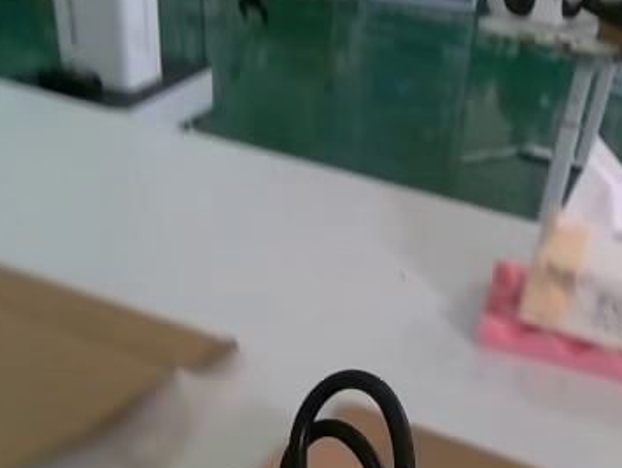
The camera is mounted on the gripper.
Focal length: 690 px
[INFO] camera range to the surface at (524, 134): 2.9 m
[INFO] 3D distance between the surface at (235, 76) and the surface at (524, 134): 1.4 m
[INFO] the surface at (542, 283) distance from the surface at (442, 184): 1.8 m
[INFO] the surface at (169, 165) to the surface at (542, 283) depth separation: 0.3 m
[INFO] distance from camera to the surface at (106, 461): 0.4 m
[INFO] the surface at (235, 76) depth value: 3.3 m
[INFO] distance camera to the surface at (442, 184): 2.3 m
